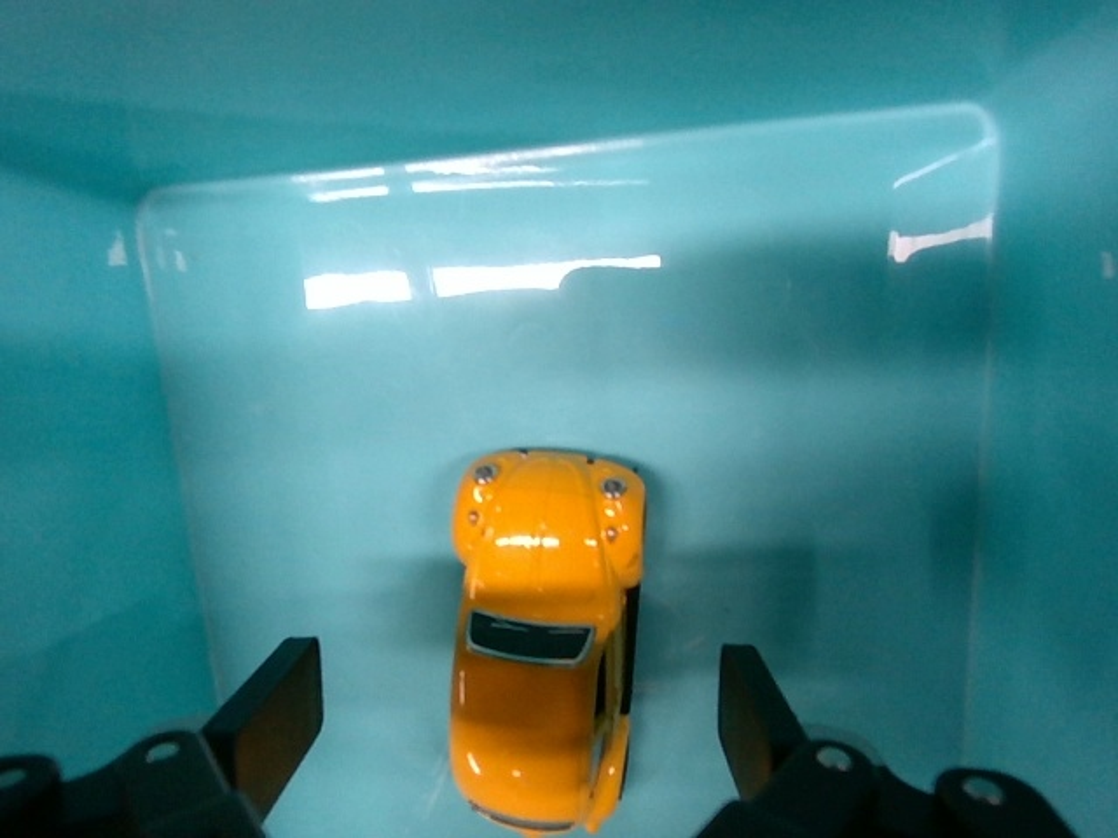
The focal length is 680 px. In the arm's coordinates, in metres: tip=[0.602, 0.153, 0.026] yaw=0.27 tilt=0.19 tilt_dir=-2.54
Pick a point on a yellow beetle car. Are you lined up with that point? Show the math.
Yellow beetle car: at (545, 655)
Spot straight below the gripper: (521, 682)
Gap right in the picture: about 0.007 m
Gap up in the picture: about 0.011 m
Picture right, in the arm's axes = (cos(yaw), sin(yaw)) = (cos(0.27), sin(0.27)) = (0.964, 0.267)
Picture up, in the arm's axes = (-sin(yaw), cos(yaw)) = (-0.267, 0.964)
Move = gap right * picture right + gap up * picture up = 0.007 * (0.964, 0.267) + 0.011 * (-0.267, 0.964) = (0.004, 0.012) m
New position = tip + move = (0.602, 0.153) + (0.004, 0.012) = (0.606, 0.165) m
Length of the move = sqrt(0.004^2 + 0.012^2) = 0.013 m
Lined up (within 0.02 m)? 0.013 < 0.02, so yes
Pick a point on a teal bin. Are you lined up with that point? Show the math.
Teal bin: at (804, 386)
Spot straight below the gripper: (521, 682)
Gap right in the picture: about 0.068 m
Gap up in the picture: about 0.069 m
Picture right, in the arm's axes = (cos(yaw), sin(yaw)) = (cos(0.27), sin(0.27)) = (0.964, 0.267)
Picture up, in the arm's axes = (-sin(yaw), cos(yaw)) = (-0.267, 0.964)
Move = gap right * picture right + gap up * picture up = 0.068 * (0.964, 0.267) + 0.069 * (-0.267, 0.964) = (0.047, 0.085) m
New position = tip + move = (0.602, 0.153) + (0.047, 0.085) = (0.649, 0.238) m
Length of the move = sqrt(0.047^2 + 0.085^2) = 0.097 m
Lined up (within 0.02 m)? 0.097 >= 0.02, so no
